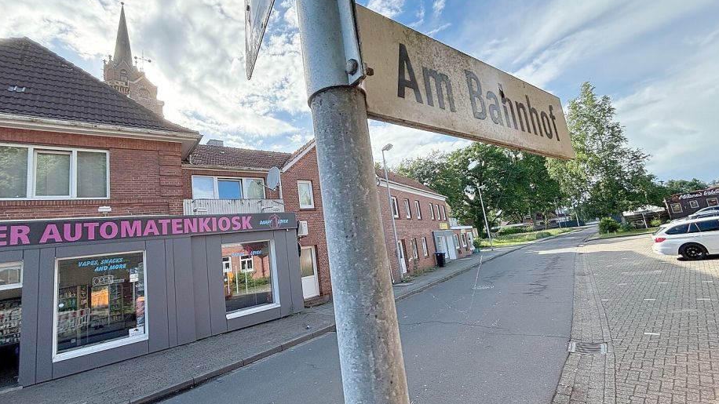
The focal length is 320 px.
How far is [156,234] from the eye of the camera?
9461 mm

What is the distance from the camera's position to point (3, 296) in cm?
875

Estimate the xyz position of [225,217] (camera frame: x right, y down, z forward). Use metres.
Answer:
(-4.70, 0.54, 11.23)

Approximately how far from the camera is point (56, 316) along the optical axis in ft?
26.0

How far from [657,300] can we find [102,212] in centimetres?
1476

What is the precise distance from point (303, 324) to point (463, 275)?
11638mm

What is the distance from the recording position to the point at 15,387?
7118 mm

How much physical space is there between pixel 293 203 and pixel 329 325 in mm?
6625

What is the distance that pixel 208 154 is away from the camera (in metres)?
14.9

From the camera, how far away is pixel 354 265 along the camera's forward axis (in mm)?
903

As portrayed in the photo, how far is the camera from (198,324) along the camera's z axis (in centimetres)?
982

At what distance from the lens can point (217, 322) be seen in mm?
10199

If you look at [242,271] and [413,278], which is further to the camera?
[413,278]

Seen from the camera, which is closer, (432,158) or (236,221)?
(236,221)

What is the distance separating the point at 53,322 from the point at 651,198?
4353cm

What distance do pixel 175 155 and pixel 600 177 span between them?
38.4 metres

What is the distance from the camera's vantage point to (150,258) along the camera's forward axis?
922cm

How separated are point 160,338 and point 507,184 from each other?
4926 cm

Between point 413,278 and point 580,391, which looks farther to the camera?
point 413,278

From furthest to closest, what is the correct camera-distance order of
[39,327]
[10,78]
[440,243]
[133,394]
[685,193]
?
[685,193] → [440,243] → [10,78] → [39,327] → [133,394]

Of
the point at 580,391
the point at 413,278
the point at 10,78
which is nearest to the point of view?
the point at 580,391

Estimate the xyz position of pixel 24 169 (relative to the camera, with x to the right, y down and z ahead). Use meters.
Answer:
(-8.87, -0.88, 8.37)

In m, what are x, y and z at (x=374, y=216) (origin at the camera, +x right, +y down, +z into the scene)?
(0.04, 0.04, 0.95)
